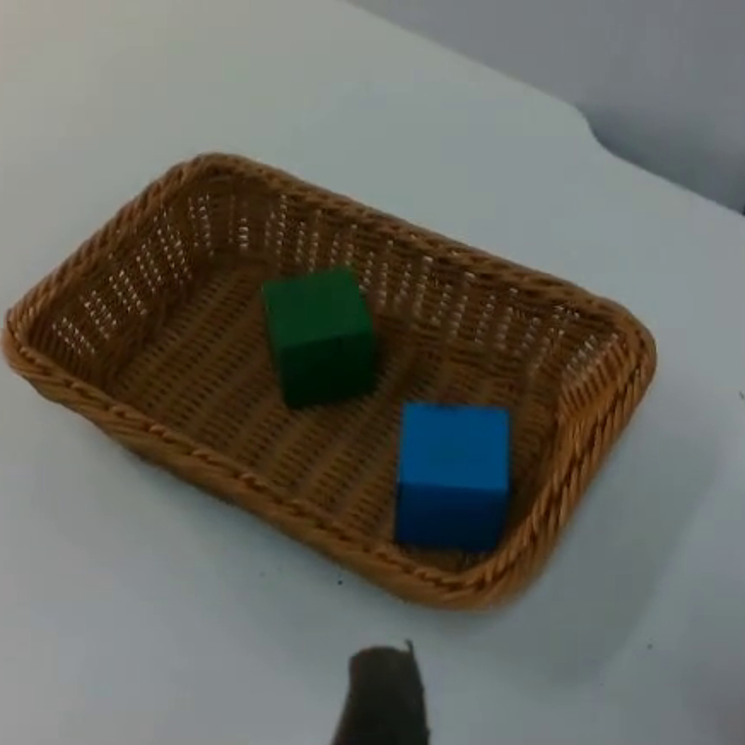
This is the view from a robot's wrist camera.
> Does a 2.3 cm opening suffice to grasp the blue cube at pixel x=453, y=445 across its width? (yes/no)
no
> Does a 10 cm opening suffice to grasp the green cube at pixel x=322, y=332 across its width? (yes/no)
yes
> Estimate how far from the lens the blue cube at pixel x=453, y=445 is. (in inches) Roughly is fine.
19
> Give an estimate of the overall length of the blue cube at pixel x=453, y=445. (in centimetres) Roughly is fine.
7
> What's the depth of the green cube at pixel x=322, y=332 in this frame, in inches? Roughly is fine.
21
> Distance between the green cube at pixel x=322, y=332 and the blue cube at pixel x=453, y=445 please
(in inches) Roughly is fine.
4
